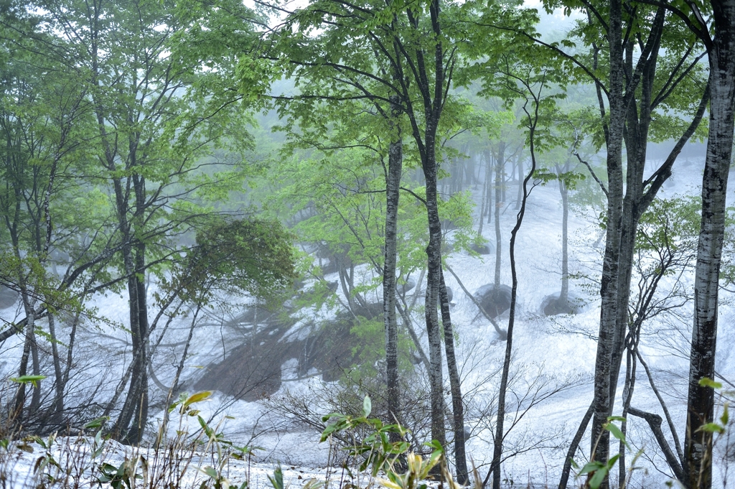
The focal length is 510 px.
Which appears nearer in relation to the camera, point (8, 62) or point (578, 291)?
point (8, 62)

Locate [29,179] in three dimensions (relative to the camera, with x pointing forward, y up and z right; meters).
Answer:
(12.00, 1.52, -7.88)

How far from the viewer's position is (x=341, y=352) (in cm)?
1928

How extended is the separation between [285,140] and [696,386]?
34.1 metres

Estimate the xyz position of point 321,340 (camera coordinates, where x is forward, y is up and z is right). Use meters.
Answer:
(20.25, -3.79, -1.79)

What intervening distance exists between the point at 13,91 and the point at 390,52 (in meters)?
9.47

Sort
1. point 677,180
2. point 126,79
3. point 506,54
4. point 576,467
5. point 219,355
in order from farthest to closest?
point 677,180 > point 219,355 > point 126,79 > point 506,54 > point 576,467

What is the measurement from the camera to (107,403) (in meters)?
9.42

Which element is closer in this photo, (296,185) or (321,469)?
(321,469)

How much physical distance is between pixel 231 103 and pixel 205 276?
16.4ft

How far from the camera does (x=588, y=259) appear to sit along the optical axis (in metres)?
23.8

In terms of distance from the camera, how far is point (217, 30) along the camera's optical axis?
25.2 ft

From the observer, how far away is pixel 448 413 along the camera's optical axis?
26.3 ft

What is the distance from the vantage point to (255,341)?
21438 mm

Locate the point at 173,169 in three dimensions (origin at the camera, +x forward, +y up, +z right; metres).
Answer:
(11.74, 1.72, -4.43)

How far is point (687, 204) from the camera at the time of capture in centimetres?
1286

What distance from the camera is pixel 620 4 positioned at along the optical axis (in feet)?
16.5

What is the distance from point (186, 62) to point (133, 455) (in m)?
7.30

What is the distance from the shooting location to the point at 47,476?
7.38ft

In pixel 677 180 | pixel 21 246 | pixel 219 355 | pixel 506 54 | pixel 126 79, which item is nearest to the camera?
pixel 506 54

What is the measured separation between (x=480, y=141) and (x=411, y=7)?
65.9 ft

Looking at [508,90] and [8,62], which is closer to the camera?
[508,90]

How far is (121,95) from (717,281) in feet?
33.8
